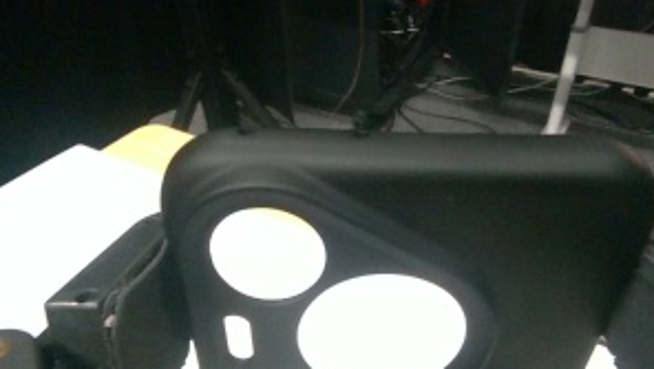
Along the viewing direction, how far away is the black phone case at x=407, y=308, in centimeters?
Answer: About 8 cm from the camera.
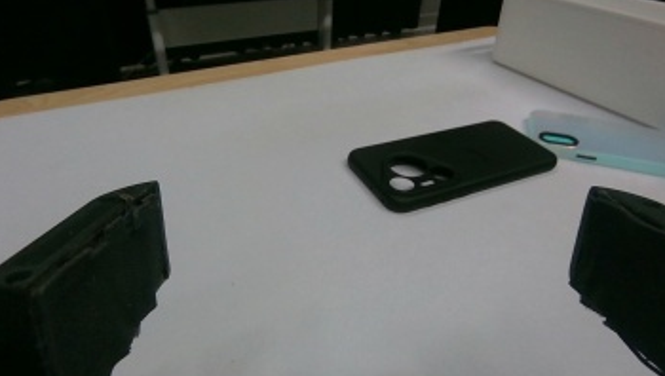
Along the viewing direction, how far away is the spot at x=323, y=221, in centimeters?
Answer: About 28 cm from the camera.
